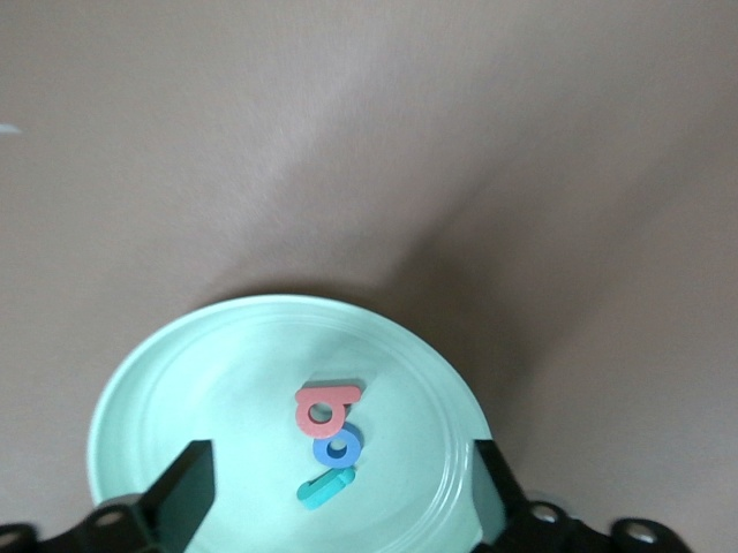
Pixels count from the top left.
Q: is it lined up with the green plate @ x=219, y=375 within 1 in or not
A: no
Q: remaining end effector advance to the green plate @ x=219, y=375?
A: approx. 59 mm
